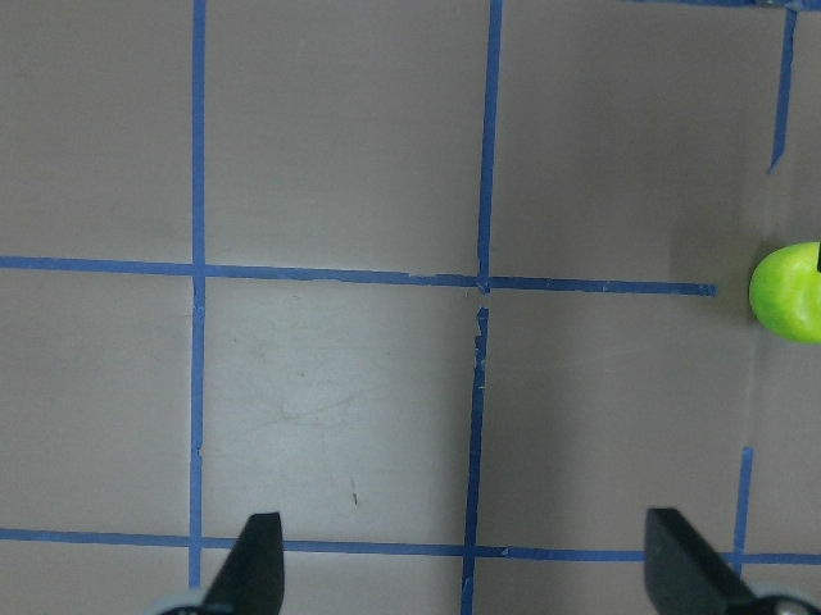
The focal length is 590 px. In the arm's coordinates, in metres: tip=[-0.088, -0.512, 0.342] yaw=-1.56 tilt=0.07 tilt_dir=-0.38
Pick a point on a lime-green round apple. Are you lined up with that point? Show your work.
Lime-green round apple: pixel (785, 285)
Where the gripper would land: (421, 357)
Offset right in the image ≈ 0.277 m
Offset up in the image ≈ 0.056 m
Image right, in the arm's axes = (cos(yaw), sin(yaw)) = (cos(-1.56), sin(-1.56)) = (0.011, -1.000)
Image up, in the arm's axes = (-sin(yaw), cos(yaw)) = (1.000, 0.011)
Move = offset right × image right + offset up × image up = 0.277 × (0.011, -1.000) + 0.056 × (1.000, 0.011) = (0.059, -0.276) m
Target = tip + move = (-0.088, -0.512) + (0.059, -0.276) = (-0.029, -0.788) m
Length of the move = √(0.059² + (-0.276)²) = 0.282 m
Lined up (within 0.02 m)? 0.282 ≥ 0.02, so no
